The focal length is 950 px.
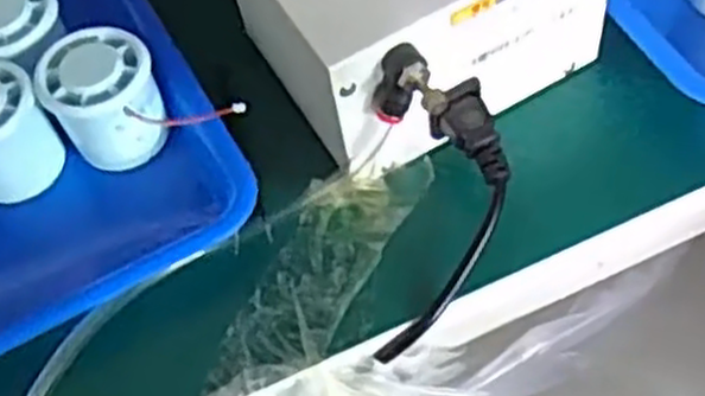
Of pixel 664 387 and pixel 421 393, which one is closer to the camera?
pixel 421 393

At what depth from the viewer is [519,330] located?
509 millimetres

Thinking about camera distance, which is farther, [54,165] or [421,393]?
[54,165]

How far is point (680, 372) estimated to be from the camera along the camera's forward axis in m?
0.615

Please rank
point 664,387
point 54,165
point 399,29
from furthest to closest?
1. point 664,387
2. point 54,165
3. point 399,29

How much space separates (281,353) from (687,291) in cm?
30.2

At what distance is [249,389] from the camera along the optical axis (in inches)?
17.54

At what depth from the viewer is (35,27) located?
511mm

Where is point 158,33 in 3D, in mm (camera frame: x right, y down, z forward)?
(-111, -95, 555)

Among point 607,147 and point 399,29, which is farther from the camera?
point 607,147

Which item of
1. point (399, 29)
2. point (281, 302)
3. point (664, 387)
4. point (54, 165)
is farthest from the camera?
point (664, 387)

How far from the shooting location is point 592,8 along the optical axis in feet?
1.572

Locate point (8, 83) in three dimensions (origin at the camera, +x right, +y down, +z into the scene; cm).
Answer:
(-17.3, -5.8, 49.3)

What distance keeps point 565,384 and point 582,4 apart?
218 mm

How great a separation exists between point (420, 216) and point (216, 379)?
0.129 meters

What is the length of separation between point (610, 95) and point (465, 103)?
0.300 ft

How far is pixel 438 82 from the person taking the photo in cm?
45.3

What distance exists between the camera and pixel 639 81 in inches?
19.87

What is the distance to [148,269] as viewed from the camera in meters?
0.464

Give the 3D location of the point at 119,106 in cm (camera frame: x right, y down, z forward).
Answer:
(-11.6, -4.6, 48.4)

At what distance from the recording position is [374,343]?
458 millimetres

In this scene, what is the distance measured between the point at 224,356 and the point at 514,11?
0.216 meters

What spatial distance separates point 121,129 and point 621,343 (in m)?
0.315
